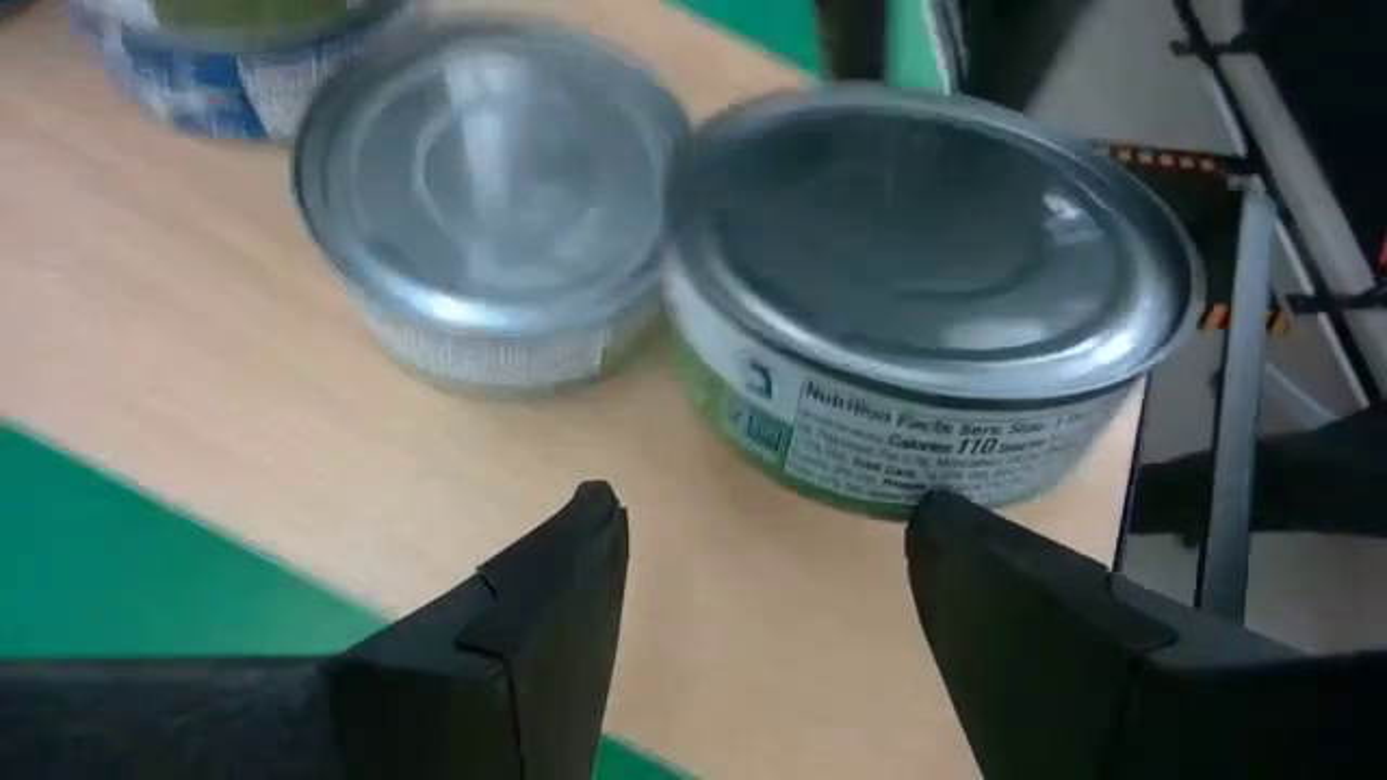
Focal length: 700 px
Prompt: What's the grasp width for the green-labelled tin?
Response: ~7.4 cm

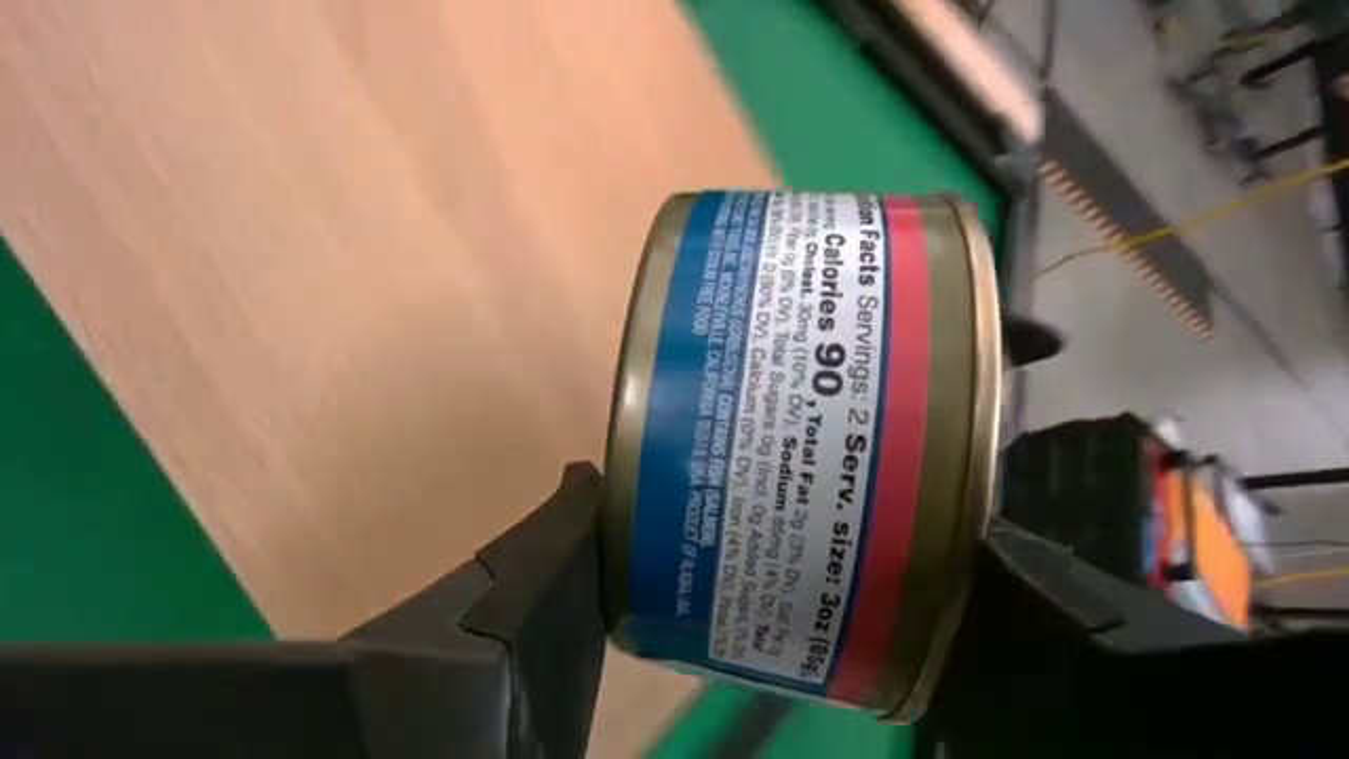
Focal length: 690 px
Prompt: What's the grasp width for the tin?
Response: ~4.5 cm

